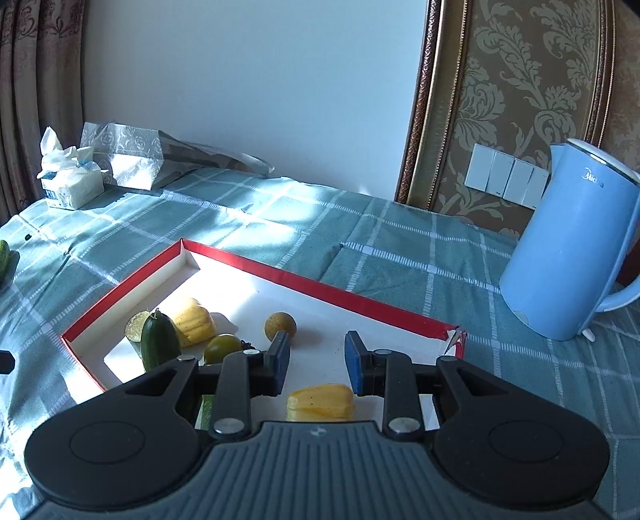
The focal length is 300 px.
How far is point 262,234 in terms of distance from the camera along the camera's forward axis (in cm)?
41.1

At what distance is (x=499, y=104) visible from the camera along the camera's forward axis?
1.378 feet

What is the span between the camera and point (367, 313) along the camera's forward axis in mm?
272

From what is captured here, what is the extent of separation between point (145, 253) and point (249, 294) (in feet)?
0.561

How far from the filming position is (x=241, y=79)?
0.598m

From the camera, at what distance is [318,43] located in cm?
50.3

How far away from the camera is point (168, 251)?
309 mm

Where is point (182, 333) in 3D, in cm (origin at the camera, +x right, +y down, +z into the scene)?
(-11.7, 5.8, 23.6)

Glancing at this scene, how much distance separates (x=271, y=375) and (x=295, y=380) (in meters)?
0.153

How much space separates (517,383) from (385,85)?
548mm

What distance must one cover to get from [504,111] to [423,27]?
0.225 meters

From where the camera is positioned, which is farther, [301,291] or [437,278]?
[437,278]

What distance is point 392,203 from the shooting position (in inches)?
21.45

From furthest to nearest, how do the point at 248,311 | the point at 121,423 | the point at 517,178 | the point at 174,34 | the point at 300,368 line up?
the point at 174,34, the point at 517,178, the point at 248,311, the point at 300,368, the point at 121,423

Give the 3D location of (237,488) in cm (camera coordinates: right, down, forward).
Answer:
(-1.4, 3.7, 3.9)

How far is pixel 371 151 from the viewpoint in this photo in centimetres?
58.6

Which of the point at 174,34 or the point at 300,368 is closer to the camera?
the point at 300,368

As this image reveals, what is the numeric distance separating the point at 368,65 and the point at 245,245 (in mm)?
435

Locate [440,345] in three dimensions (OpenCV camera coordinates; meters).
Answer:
(0.113, 0.073, 0.254)

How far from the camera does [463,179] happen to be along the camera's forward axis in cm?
52.5

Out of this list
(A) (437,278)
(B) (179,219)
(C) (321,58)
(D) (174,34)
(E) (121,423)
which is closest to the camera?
(E) (121,423)

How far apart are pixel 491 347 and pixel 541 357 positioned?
0.238 ft

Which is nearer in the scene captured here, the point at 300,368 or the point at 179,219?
the point at 300,368
